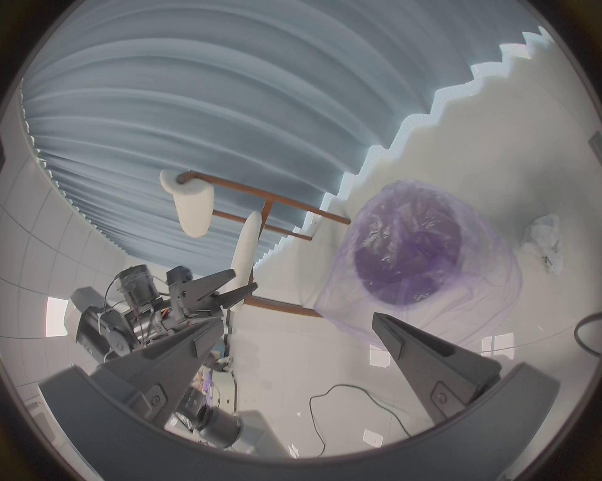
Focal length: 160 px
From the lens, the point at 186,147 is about 64 cm away.
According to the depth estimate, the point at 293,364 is 85 cm from the camera.
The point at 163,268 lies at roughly 317 cm from the camera.
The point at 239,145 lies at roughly 63 cm from the camera.
